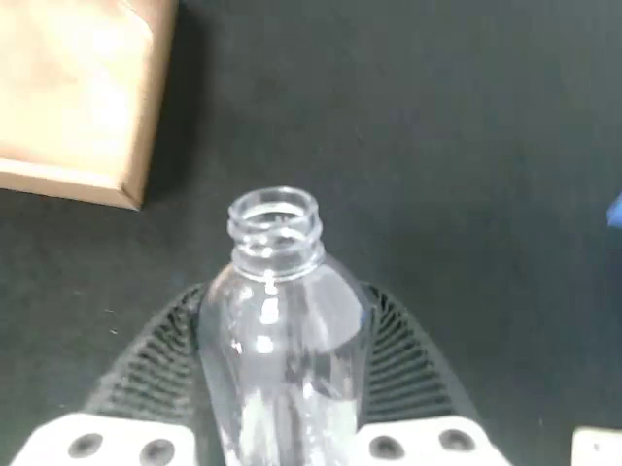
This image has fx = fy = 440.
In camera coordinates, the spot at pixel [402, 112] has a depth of 31 cm.
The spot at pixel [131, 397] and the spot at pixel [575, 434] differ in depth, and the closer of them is the spot at pixel [131, 397].
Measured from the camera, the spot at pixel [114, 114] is 27 cm away.
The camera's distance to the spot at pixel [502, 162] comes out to 31 cm.
